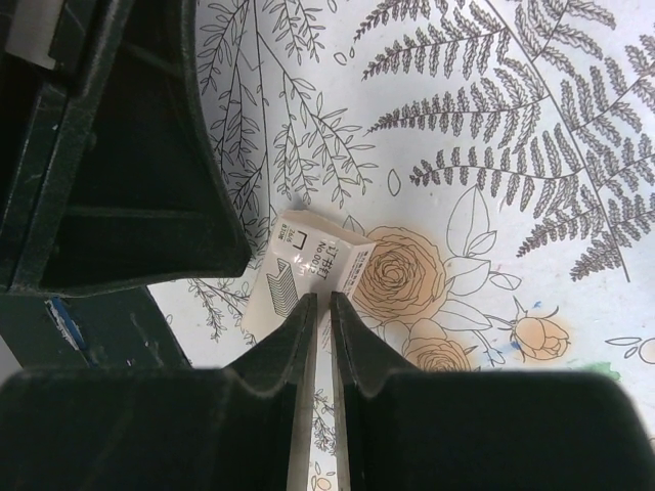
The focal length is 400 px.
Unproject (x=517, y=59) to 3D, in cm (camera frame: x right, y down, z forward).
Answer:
(5.8, -5.8, 12.2)

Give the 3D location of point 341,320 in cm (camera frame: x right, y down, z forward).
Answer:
(0.4, 2.0, 11.2)

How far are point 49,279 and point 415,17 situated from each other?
0.420 ft

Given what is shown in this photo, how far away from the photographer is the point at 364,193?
0.148 m

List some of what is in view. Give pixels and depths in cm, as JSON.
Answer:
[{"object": "small printed box", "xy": [308, 268], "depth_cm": 14.8}]

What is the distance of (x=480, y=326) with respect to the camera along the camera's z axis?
15.0 centimetres

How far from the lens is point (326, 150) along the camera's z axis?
148 mm

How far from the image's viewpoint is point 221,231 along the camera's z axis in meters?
0.140

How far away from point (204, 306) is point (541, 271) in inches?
5.56

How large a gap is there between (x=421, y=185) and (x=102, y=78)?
0.100 meters

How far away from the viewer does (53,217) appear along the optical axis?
0.087 m

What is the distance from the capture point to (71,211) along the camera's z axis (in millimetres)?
94

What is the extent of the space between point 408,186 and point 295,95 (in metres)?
0.053

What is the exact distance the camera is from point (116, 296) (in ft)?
0.680

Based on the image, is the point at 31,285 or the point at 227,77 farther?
the point at 227,77

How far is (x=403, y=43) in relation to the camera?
0.130m

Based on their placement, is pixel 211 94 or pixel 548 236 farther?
pixel 211 94

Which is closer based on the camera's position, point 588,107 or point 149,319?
point 588,107
